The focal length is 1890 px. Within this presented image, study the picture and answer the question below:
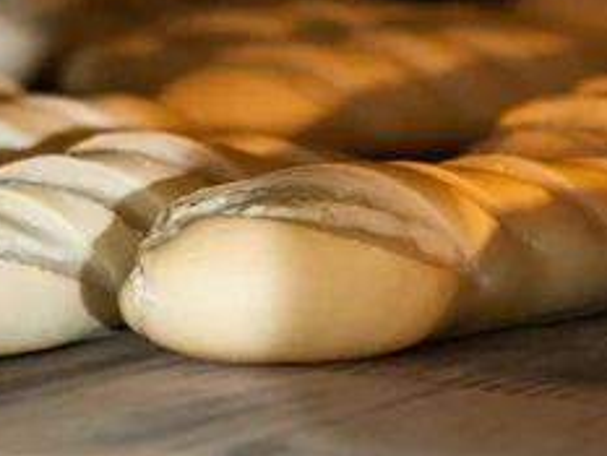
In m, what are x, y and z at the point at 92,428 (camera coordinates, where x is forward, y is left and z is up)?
(1.56, 0.18, -0.17)

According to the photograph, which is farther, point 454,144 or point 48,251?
point 454,144

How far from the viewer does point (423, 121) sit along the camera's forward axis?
289 centimetres

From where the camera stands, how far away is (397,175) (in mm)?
1926

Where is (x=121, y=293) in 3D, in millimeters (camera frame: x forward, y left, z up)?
(1808, 175, -62)

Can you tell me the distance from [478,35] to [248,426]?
1732 millimetres

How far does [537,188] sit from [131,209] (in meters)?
0.45

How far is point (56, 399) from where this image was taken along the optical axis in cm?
164

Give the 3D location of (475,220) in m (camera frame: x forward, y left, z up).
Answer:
(1.93, -0.18, 0.01)

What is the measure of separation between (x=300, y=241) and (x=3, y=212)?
1.16 feet

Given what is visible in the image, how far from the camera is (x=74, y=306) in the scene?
6.20 feet

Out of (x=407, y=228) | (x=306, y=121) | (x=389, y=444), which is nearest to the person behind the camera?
(x=389, y=444)

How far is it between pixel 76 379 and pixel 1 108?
0.96 m

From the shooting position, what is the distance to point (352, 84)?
2882 mm

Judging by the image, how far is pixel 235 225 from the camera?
5.83ft

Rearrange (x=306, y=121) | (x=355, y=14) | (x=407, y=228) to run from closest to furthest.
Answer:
1. (x=407, y=228)
2. (x=306, y=121)
3. (x=355, y=14)

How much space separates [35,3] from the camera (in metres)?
3.60

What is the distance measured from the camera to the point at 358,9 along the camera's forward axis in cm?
346

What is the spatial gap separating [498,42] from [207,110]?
0.62 meters

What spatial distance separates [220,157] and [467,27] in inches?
44.7

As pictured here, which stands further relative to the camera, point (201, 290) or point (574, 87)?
point (574, 87)

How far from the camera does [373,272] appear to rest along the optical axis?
5.80ft

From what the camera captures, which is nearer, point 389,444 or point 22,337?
point 389,444
